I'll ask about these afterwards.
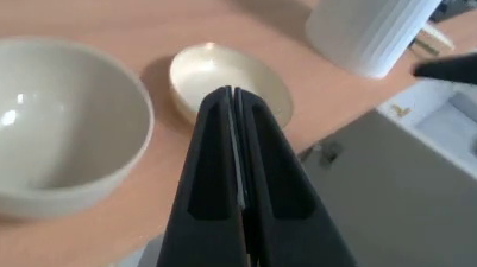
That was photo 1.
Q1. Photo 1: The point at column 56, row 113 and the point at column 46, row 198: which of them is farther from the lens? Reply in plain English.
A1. The point at column 56, row 113 is further.

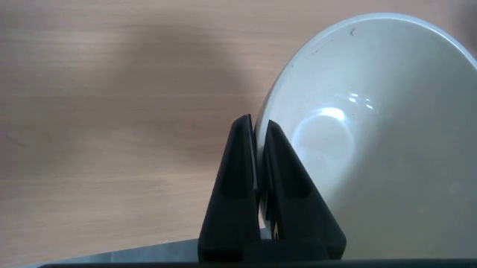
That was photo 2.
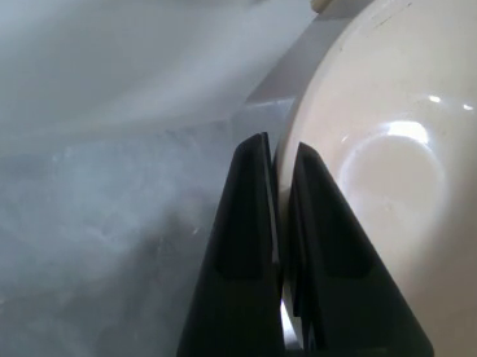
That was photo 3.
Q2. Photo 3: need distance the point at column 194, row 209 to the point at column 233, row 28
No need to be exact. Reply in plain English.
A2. Around 49 centimeters, point to point.

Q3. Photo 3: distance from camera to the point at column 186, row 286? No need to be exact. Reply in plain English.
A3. The point at column 186, row 286 sits about 77 centimeters away.

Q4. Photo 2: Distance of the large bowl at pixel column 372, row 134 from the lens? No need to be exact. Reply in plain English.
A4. 17 centimeters.

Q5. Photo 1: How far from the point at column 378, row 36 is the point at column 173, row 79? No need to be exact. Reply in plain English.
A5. About 31 centimeters apart.

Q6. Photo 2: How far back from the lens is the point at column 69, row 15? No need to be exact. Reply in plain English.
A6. 26 centimeters or so.

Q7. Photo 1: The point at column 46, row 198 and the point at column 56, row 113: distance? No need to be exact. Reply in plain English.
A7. Straight line: 12 centimeters.

